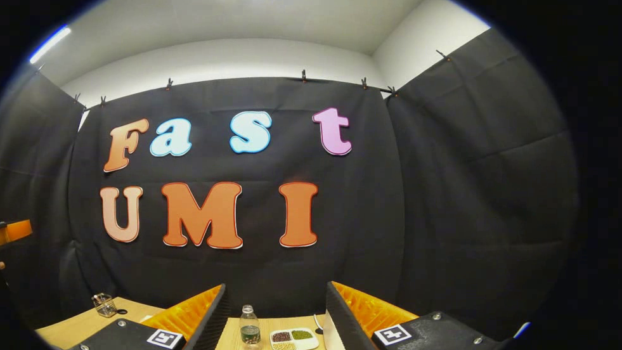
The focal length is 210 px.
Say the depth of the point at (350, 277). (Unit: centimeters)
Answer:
80.5 cm
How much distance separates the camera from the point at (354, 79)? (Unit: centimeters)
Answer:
143.8 cm
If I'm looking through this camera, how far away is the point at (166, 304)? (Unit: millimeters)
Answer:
553 mm
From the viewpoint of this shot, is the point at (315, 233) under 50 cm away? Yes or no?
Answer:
No
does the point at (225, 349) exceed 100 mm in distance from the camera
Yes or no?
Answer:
Yes
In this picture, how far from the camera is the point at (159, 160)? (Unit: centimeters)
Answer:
72.1 cm
